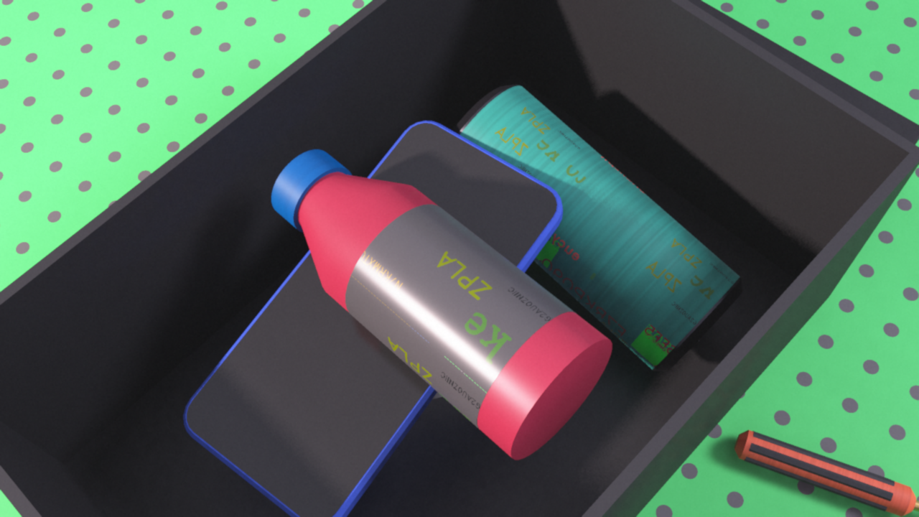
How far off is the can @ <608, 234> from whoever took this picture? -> 39.0 cm
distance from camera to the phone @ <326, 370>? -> 36.9 cm
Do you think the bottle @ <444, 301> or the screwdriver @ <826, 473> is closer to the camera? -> the bottle
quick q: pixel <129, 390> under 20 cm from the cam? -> no
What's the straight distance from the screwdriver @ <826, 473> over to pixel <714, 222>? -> 12.9 cm
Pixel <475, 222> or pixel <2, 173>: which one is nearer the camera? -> pixel <475, 222>
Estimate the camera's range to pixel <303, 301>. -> 38.2 cm
